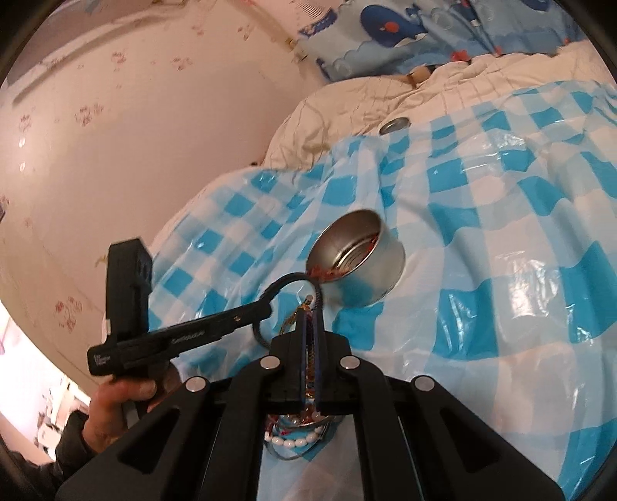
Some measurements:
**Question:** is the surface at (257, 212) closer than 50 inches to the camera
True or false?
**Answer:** true

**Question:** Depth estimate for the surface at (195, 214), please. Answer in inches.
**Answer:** 18.9 inches

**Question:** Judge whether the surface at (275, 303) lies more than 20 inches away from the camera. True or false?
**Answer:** false

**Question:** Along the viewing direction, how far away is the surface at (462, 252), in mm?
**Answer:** 172 millimeters

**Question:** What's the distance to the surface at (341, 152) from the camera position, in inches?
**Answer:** 18.9 inches

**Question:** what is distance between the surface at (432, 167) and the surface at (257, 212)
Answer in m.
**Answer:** 0.381 meters

